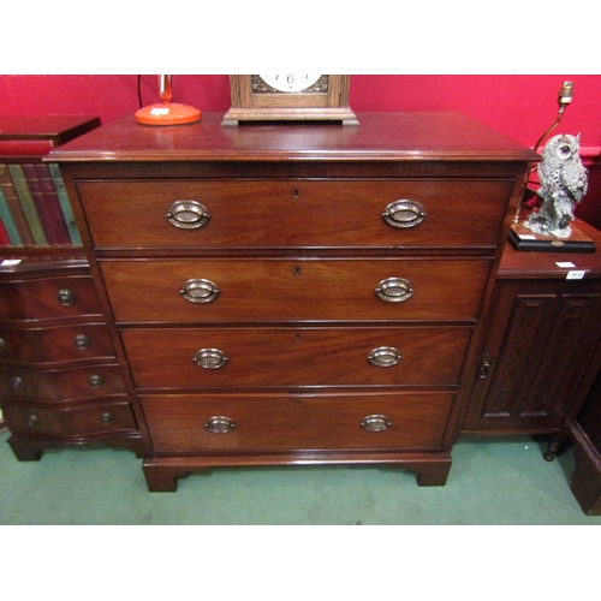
Query: Confirm or deny: the orange desk lamp near column 167, row 108 is wider than 0.08 meters.
Result: yes
Query: Confirm or deny: the silver owl figurine near column 559, row 186 is wider than 0.07 meters.
Result: yes
Query: Find the distance between the orange desk lamp near column 167, row 108 and the silver owl figurine near column 559, row 186.
Result: 1.14 meters
Query: Let me know the length of the silver owl figurine near column 559, row 186.
Result: 0.30 meters
Query: Work out how long the clock dial near column 290, row 82 is.
Result: 0.15 meters
